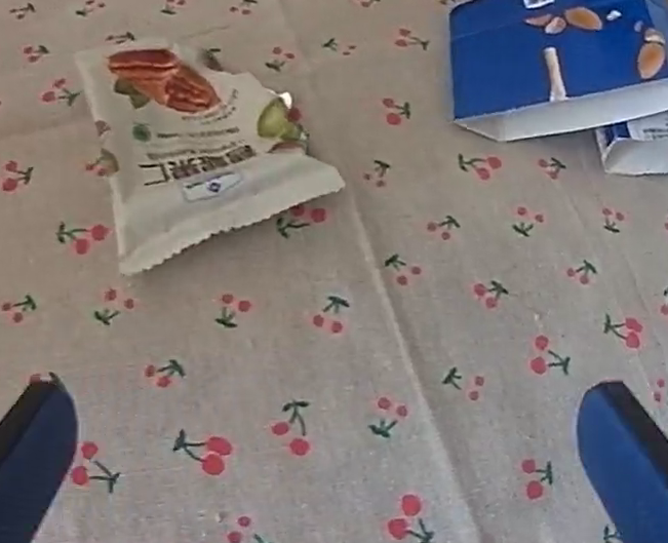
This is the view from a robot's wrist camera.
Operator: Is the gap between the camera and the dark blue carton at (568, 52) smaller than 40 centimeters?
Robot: Yes.
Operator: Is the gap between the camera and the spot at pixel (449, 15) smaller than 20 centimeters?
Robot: No.
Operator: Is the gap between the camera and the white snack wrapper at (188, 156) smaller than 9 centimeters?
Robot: No.
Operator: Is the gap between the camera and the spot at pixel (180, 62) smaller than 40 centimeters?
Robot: Yes.
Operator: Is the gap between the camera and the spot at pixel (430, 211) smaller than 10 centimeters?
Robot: No.
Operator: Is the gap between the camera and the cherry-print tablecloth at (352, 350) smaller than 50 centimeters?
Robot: Yes.
